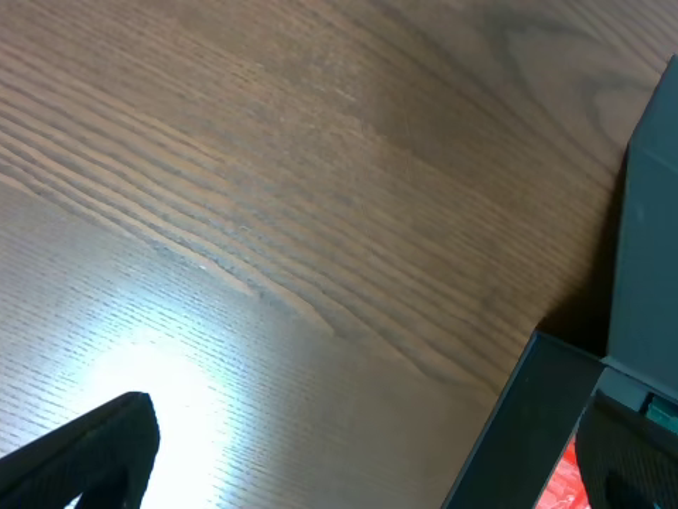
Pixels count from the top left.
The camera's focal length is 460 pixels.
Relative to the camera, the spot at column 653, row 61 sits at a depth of 34.5cm.
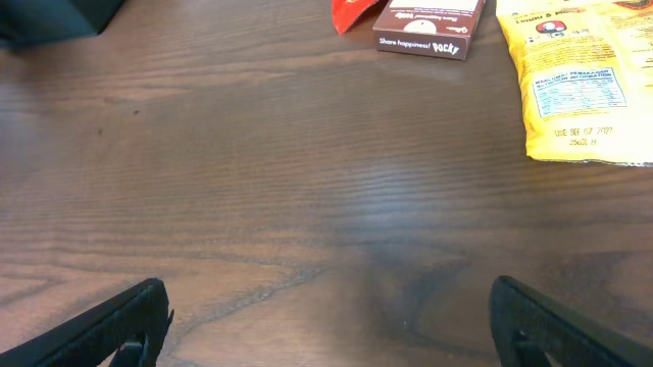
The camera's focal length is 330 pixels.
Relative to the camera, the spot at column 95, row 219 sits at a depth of 25.7cm.
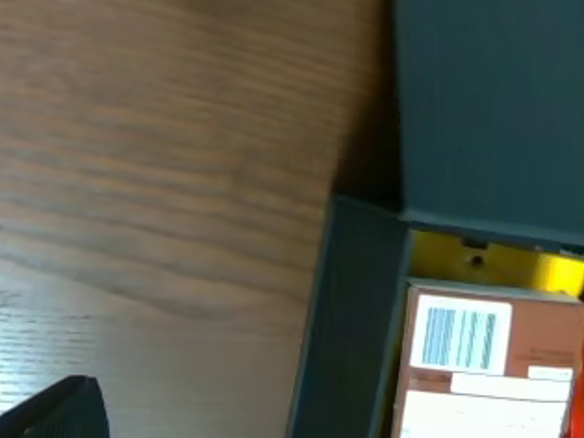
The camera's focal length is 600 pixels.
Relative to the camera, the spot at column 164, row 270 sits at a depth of 28.9cm.
